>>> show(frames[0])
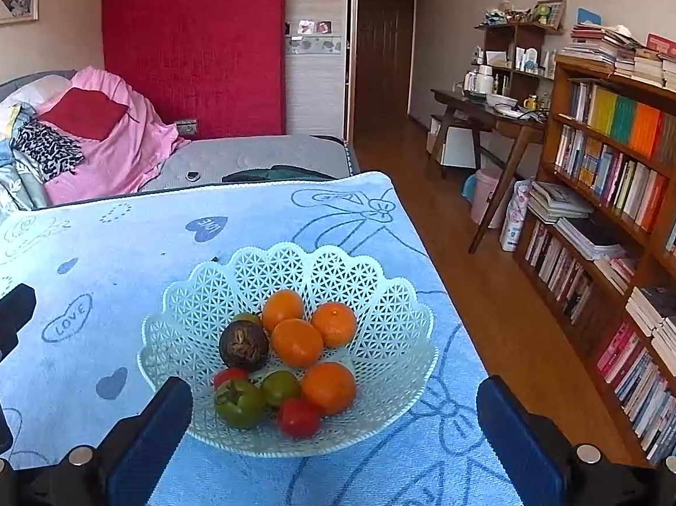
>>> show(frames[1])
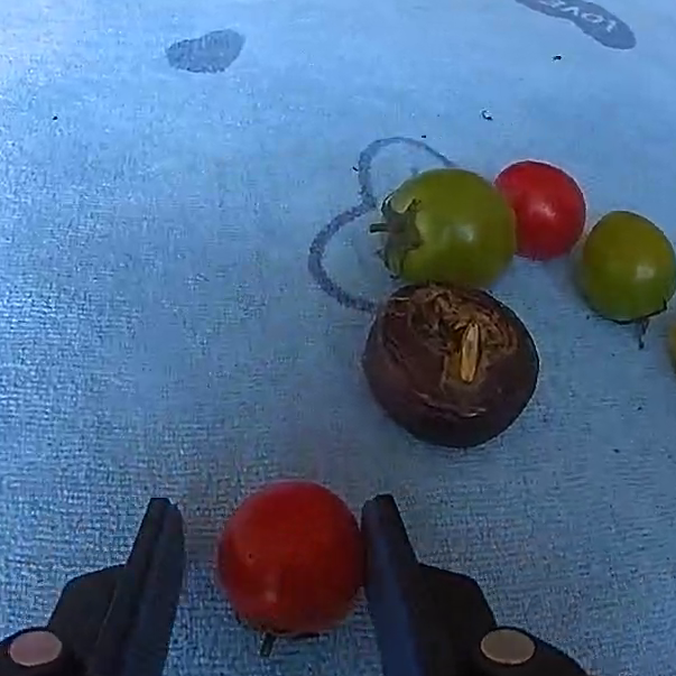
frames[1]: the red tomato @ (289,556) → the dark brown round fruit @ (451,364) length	0.054 meters
